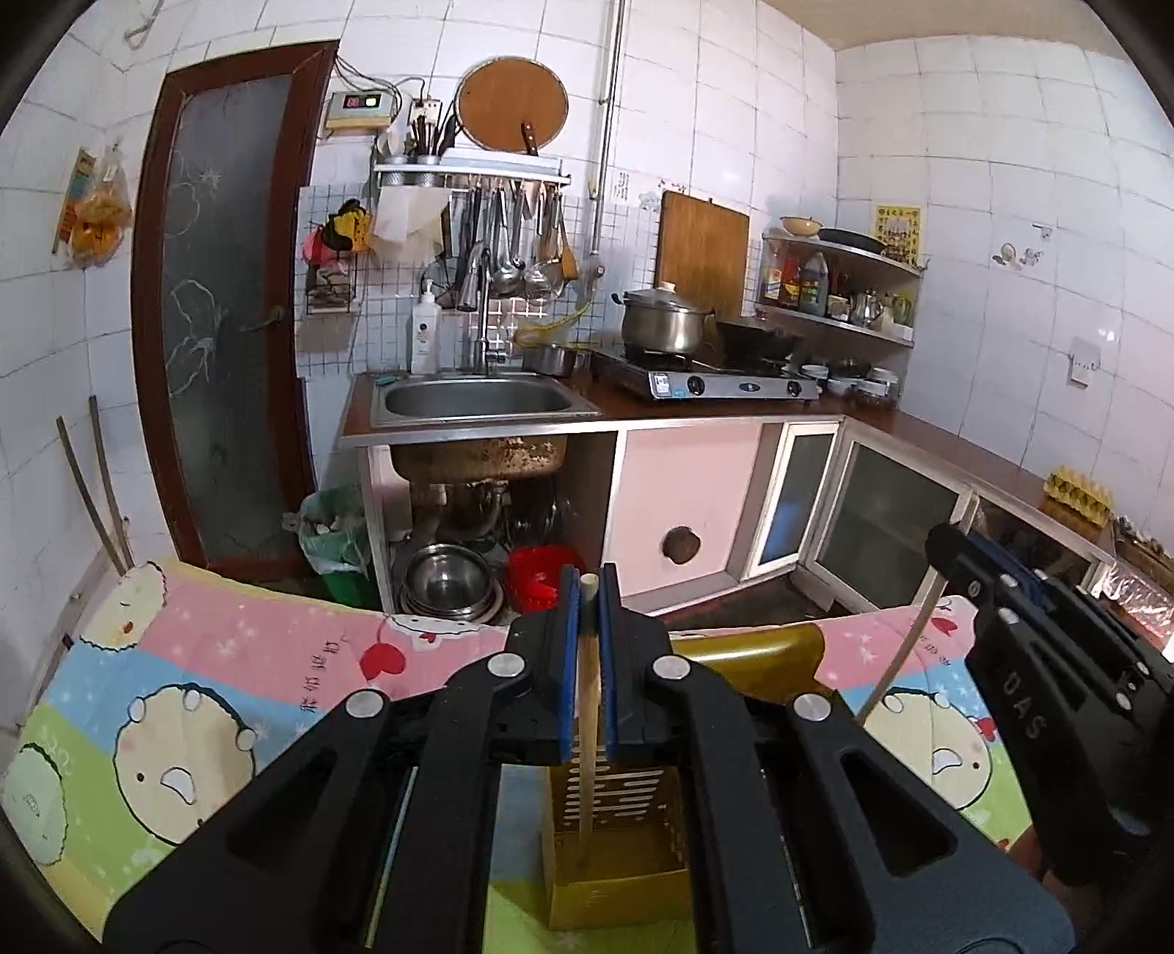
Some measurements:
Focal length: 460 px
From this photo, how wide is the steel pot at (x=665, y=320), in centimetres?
23.6 centimetres
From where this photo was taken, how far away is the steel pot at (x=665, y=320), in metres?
1.187 metres
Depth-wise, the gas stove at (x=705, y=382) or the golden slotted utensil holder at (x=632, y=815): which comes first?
the golden slotted utensil holder
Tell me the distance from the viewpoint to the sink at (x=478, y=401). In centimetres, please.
108.0 centimetres
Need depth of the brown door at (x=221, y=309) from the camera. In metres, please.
0.981 metres
